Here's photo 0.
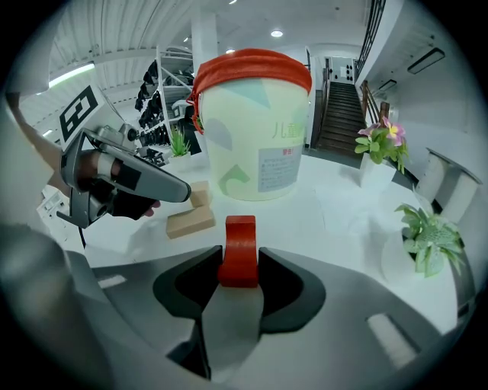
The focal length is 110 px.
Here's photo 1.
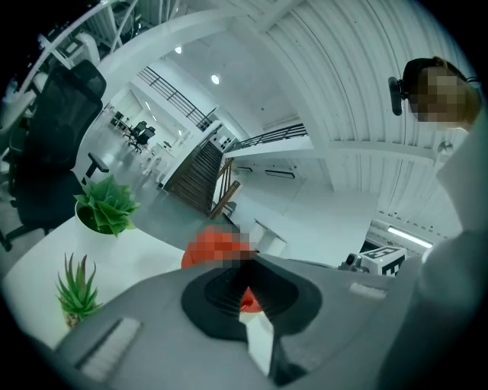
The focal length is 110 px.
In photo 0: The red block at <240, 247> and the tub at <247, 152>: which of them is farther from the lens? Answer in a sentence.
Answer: From the camera's viewpoint, the farther of the red block at <240, 247> and the tub at <247, 152> is the tub.
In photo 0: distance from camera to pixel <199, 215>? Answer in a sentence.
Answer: The camera sees pixel <199, 215> at a depth of 141 millimetres.
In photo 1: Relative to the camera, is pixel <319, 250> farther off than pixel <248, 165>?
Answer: No
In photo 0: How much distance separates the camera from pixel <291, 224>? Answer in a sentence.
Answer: By my estimate, pixel <291, 224> is 138 millimetres from the camera.
